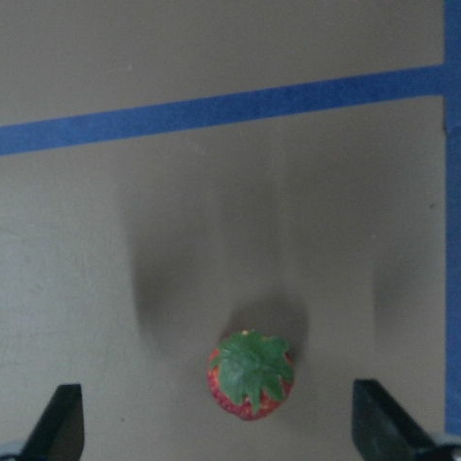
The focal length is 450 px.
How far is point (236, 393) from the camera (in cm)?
15.7
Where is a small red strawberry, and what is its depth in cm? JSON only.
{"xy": [251, 374], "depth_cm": 15.6}
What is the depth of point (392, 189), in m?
0.168
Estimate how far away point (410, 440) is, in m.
0.110
